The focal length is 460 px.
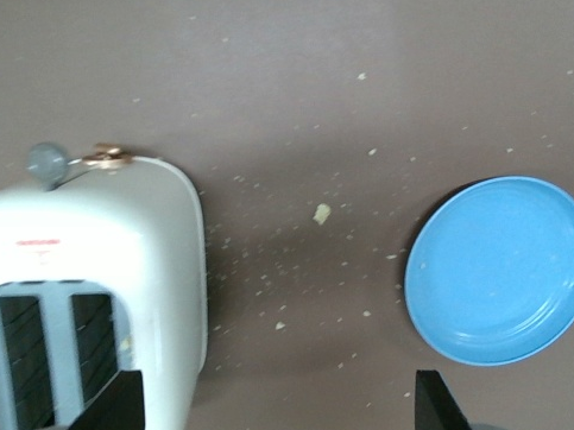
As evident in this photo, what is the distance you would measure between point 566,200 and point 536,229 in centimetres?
4.1

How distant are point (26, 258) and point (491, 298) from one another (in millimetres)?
419

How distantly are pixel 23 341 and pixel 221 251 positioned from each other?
0.595 ft

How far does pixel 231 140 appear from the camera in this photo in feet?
1.381

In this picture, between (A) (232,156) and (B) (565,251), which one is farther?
(B) (565,251)

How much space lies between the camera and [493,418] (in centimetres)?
51.1

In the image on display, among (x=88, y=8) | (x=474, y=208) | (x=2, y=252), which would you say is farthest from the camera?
(x=474, y=208)

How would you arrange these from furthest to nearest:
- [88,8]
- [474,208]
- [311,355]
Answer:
[311,355] > [474,208] > [88,8]

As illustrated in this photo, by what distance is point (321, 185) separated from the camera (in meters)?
0.435

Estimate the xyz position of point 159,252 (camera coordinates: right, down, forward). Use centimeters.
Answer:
(-7.7, 2.3, 28.6)

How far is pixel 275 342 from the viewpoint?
0.472 meters

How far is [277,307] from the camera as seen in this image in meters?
0.463

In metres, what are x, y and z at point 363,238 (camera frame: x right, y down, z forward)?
(0.075, 0.023, 0.450)

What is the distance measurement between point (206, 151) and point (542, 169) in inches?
12.97

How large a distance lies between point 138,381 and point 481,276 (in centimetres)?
40.0

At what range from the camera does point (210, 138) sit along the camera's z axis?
0.420 metres

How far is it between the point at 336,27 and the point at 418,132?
0.122 meters

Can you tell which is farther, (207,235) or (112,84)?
(207,235)

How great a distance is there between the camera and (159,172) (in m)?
0.383

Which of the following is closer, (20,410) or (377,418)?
(20,410)

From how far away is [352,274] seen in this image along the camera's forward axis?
45.9 centimetres

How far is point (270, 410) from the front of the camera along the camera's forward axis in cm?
49.0

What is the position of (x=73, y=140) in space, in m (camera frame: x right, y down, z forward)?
(-0.188, -0.066, 0.413)
